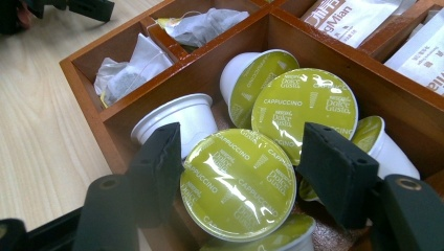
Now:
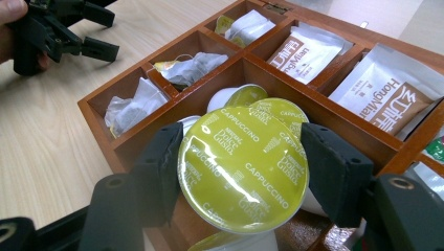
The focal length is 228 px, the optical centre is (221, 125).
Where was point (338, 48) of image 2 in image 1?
[394, 6]
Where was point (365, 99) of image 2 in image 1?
[433, 71]
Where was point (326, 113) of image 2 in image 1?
[382, 86]
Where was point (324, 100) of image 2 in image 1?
[380, 69]
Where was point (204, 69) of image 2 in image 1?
[219, 28]
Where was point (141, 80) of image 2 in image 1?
[141, 37]
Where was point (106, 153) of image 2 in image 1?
[93, 126]
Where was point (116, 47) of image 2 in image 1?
[111, 4]
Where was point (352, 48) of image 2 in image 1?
[415, 5]
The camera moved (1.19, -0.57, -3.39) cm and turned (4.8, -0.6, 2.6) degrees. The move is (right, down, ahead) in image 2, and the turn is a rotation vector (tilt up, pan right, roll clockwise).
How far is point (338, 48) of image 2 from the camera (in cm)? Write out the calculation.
Match in image 1: (394, 6)
Lens distortion: small
Corrected for the turn = (394, 6) rotated by (-4.8, 0.6, -2.6) degrees = (386, 21)
Shift in x = 386 - 338 = 48 px
Pixels from centre = 386 - 221 = 165 px
Depth = (focal length * move right - pixels from centre * move ahead) / shift = (228 * 1.19 - 165 * (-3.39)) / 48 = (271.32 - (-559.35)) / 48 = 830.67 / 48 = 17.3 cm
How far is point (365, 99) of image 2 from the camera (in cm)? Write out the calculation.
Match in image 1: (433, 71)
Lens distortion: small
Corrected for the turn = (433, 71) rotated by (-4.8, 0.6, -2.6) degrees = (431, 81)
Shift in x = 431 - 365 = 66 px
Pixels from centre = 431 - 221 = 210 px
Depth = (focal length * move right - pixels from centre * move ahead) / shift = (228 * 1.19 - 210 * (-3.39)) / 66 = (271.32 - (-711.9)) / 66 = 983.22 / 66 = 14.9 cm
